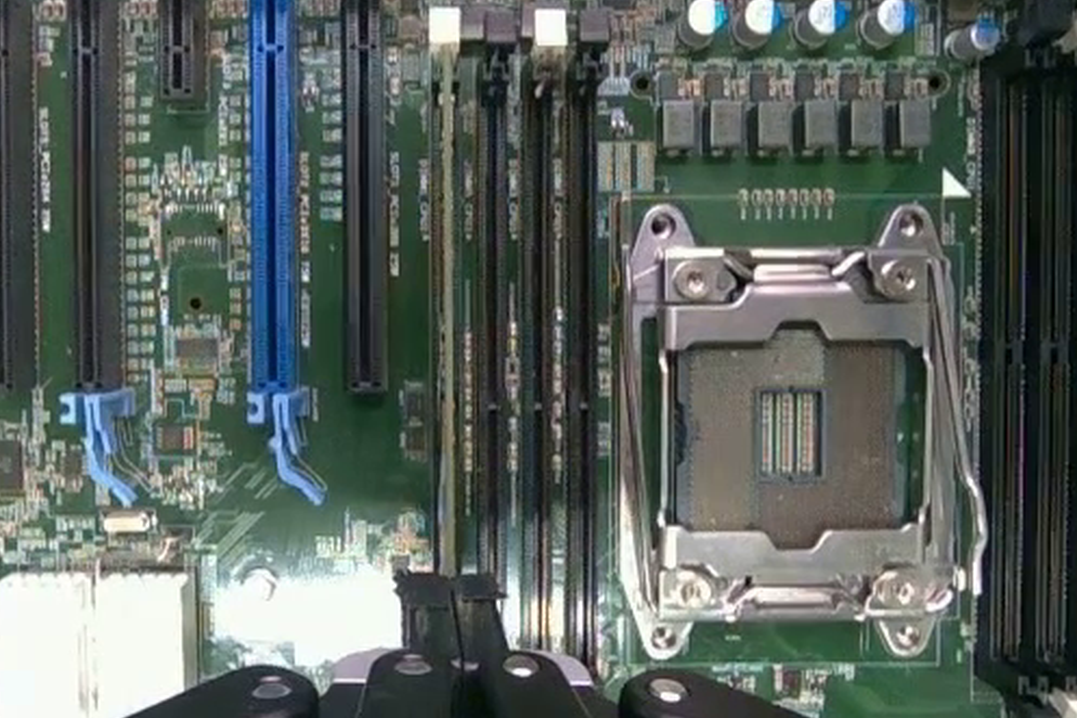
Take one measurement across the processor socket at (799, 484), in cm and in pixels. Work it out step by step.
Physical size ≈ 8.4 cm
Edge pixels: (798, 249), (801, 620)
Size in the image = √((801 − 798)² + (620 − 249)²) = 371 px
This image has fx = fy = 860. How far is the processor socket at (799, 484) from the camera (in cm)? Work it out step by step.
Distance from the camera = focal length × physical size ÷ size in the image = 860 × 8.4 ÷ 371 = 19.5 cm
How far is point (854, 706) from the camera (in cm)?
19.6
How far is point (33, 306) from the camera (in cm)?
19.7
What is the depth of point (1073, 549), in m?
0.19
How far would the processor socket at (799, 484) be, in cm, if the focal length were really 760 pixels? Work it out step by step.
Distance from the camera = focal length × physical size ÷ size in the image = 760 × 8.4 ÷ 371 = 17.2 cm
